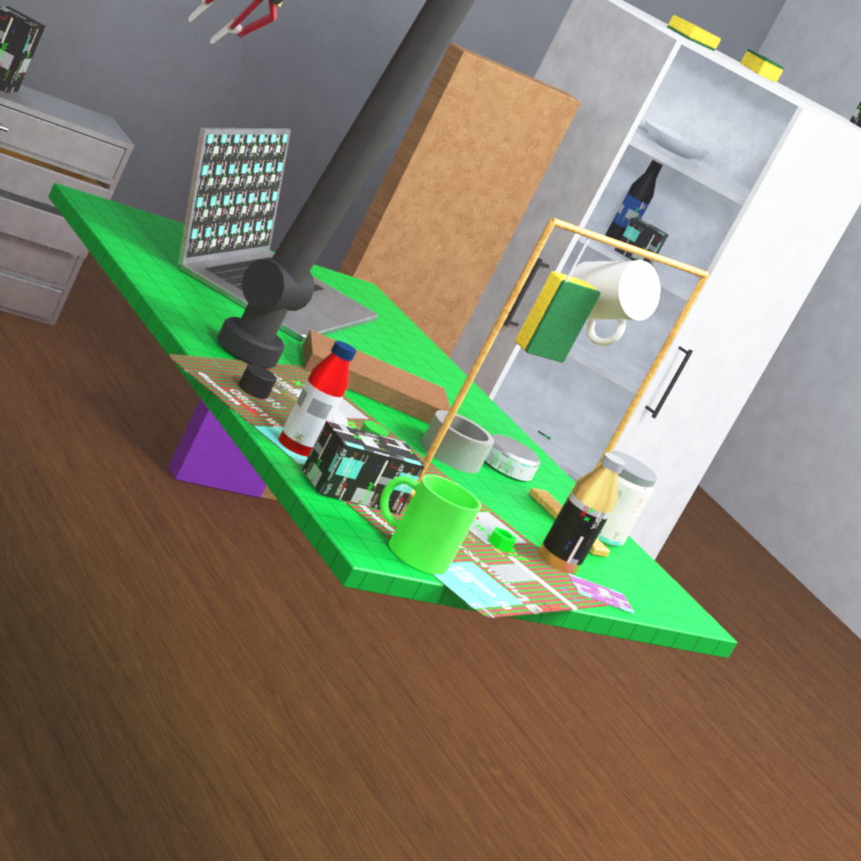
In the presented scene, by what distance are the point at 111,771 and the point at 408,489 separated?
780 mm

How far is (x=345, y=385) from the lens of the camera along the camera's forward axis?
2.267 meters

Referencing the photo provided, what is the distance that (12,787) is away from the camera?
8.352ft

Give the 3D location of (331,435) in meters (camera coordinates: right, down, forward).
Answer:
(-0.121, 0.006, 2.199)

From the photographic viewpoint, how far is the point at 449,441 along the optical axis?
2.526 m

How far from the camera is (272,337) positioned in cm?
253.6

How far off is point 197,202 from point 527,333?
0.697 metres

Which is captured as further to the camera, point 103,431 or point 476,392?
point 103,431

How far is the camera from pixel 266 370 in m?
2.428

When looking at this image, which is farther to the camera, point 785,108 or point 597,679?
point 785,108

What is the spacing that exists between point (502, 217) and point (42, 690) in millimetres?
1572

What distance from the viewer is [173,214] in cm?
547.2

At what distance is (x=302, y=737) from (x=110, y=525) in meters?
0.660

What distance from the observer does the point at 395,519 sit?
2160mm

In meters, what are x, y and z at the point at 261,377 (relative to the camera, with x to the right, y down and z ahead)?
(-0.226, -0.071, 2.394)

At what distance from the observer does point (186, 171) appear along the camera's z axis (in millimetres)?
5421

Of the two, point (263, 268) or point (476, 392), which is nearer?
point (263, 268)
